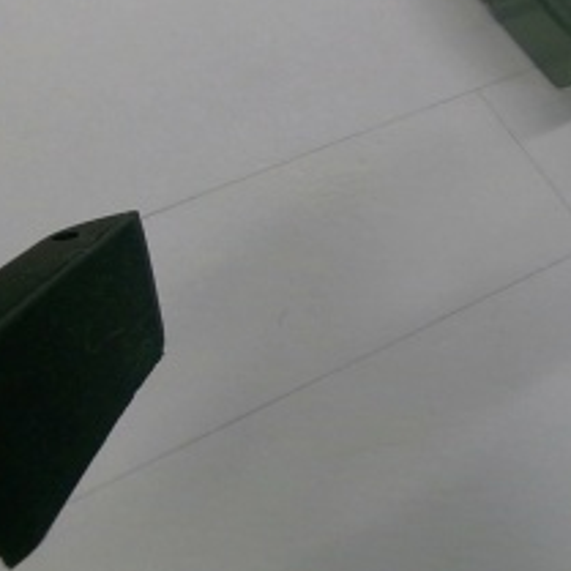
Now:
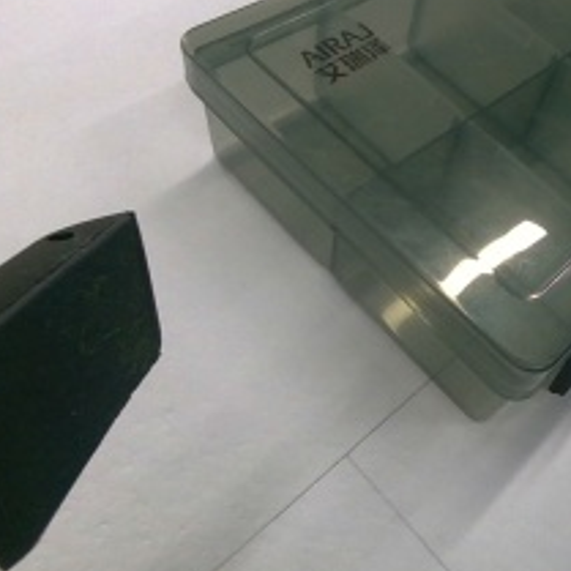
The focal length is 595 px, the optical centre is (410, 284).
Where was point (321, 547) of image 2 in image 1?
[454, 123]
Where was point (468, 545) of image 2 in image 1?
[538, 141]
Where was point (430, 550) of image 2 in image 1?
[515, 138]
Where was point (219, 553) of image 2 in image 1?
[400, 114]
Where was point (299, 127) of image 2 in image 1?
out of view
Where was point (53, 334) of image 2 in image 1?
on the gripper
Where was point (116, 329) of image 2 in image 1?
on the gripper
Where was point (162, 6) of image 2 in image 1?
out of view
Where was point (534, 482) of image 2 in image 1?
out of view
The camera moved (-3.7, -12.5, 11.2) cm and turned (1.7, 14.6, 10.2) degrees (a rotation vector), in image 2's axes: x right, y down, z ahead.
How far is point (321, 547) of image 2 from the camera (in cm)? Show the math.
Match in image 1: (454, 123)
Lens distortion: small
With the camera's turn undone = (454, 123) rotated by (-1.7, -14.6, -10.2) degrees = (274, 147)
Shift in y = 147 - 547 = -400 px
Pixels from centre = 147 - 284 = -137 px
Depth = (focal length * move down - pixels from centre * move ahead) / shift = (595 * (-12.5) - (-137) * 11.2) / (-400) = (-7437.5 - (-1534.4)) / (-400) = -5903.1 / (-400) = 14.8 cm
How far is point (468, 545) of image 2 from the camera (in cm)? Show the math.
Match in image 1: (538, 141)
Lens distortion: small
With the camera's turn undone = (538, 141) rotated by (-1.7, -14.6, -10.2) degrees = (360, 155)
Shift in y = 155 - 545 = -390 px
Pixels from centre = 155 - 284 = -129 px
Depth = (focal length * move down - pixels from centre * move ahead) / shift = (595 * (-12.5) - (-129) * 11.2) / (-390) = (-7437.5 - (-1444.8)) / (-390) = -5992.7 / (-390) = 15.4 cm
